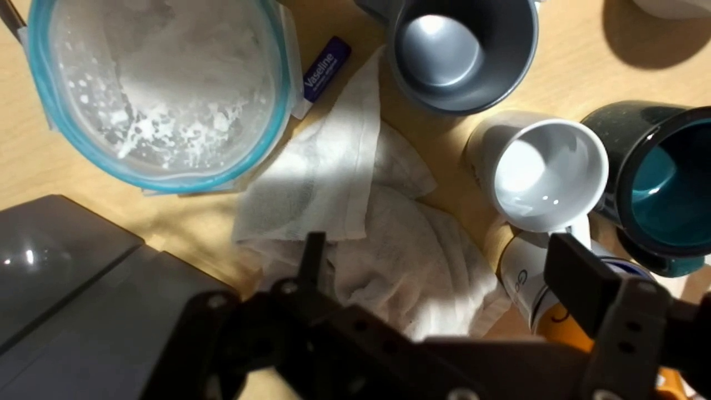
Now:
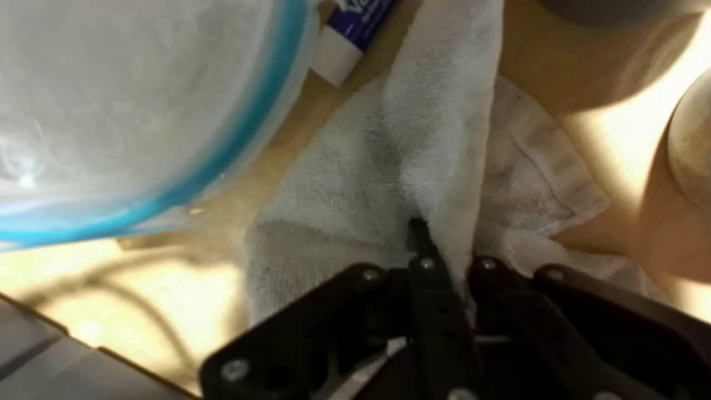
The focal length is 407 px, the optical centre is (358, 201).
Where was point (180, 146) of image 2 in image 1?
[234, 156]
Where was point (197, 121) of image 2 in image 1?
[241, 146]
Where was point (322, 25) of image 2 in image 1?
[293, 89]
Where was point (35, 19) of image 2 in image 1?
[174, 101]
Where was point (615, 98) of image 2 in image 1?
[440, 131]
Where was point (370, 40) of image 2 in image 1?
[317, 97]
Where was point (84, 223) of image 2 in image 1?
[192, 184]
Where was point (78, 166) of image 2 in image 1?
[189, 161]
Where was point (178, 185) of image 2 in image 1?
[232, 171]
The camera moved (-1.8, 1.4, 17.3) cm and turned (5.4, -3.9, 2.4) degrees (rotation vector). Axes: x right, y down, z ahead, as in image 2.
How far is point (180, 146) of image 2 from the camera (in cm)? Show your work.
Match in image 1: (234, 156)
Lens distortion: small
Corrected for the turn = (234, 156) rotated by (-5.4, 3.9, -2.4) degrees = (263, 200)
Shift in x = 263 - 180 = 83 px
Pixels from centre = 263 - 358 = -95 px
Depth = (focal length × move right - pixels from centre × move ahead) / shift = (407 × (-1.8) - (-95) × 17.3) / 83 = (-732.6 - (-1643.5)) / 83 = 910.9 / 83 = 11.0 cm
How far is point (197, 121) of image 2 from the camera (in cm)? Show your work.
Match in image 1: (241, 146)
Lens distortion: small
Corrected for the turn = (241, 146) rotated by (-5.4, 3.9, -2.4) degrees = (270, 190)
Shift in x = 270 - 197 = 73 px
Pixels from centre = 270 - 358 = -88 px
Depth = (focal length × move right - pixels from centre × move ahead) / shift = (407 × (-1.8) - (-88) × 17.3) / 73 = (-732.6 - (-1522.4)) / 73 = 789.8 / 73 = 10.8 cm
